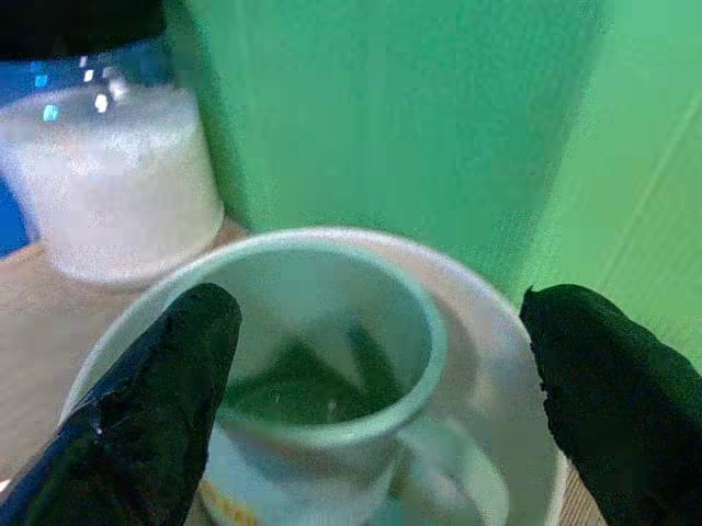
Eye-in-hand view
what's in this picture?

a pale mug sits in a white round dish between two dark gripper fingers, with a clear container of white stuff behind it and a green wall in the background.

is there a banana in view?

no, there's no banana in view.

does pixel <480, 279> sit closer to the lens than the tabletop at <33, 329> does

yes

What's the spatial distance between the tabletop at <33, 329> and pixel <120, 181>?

11.1cm

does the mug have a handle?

yes, it does

